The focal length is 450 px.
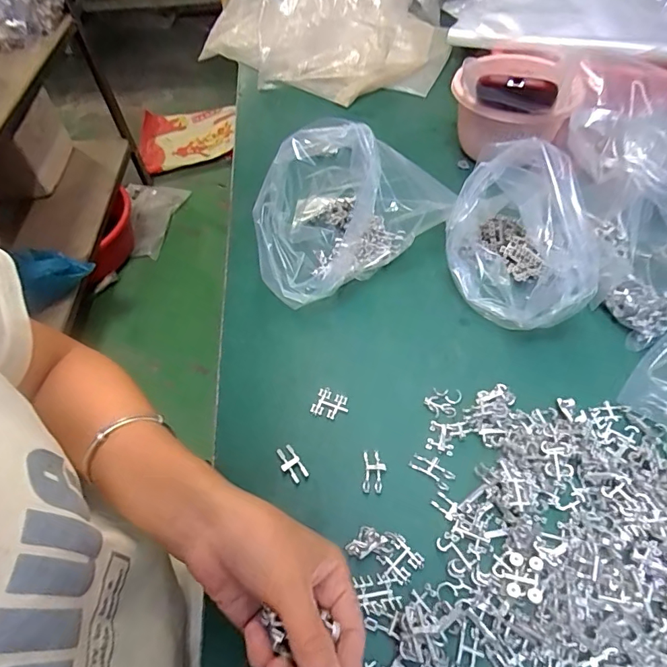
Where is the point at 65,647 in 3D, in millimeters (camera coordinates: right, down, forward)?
(-119, 139, 195)

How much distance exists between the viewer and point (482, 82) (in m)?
0.494

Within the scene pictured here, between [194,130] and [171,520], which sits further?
[194,130]

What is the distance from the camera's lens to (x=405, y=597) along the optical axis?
30.4 centimetres

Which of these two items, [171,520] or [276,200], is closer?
[171,520]

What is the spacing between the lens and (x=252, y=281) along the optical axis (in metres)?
0.481

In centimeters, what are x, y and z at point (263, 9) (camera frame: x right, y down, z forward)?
(-11.9, -55.0, 78.1)

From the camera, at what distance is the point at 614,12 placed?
23.14 inches

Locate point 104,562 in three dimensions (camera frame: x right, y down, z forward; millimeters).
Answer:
(-118, 118, 228)

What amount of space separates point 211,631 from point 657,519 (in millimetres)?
314

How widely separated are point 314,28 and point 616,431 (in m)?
0.698

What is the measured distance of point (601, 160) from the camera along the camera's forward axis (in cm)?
56.2

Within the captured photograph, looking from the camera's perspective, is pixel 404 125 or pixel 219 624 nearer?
pixel 219 624

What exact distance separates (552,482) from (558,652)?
112mm

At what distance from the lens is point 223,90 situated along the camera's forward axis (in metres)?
2.209

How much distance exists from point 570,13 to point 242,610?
0.752m

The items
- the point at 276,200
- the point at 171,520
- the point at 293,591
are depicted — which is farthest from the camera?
the point at 276,200

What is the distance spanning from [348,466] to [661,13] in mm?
669

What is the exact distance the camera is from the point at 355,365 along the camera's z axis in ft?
1.397

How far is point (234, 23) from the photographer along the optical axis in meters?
0.859

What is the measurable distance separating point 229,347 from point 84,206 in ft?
4.134

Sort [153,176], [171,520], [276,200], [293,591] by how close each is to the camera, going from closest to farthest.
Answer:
[293,591] → [171,520] → [276,200] → [153,176]

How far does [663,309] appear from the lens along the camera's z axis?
0.418m
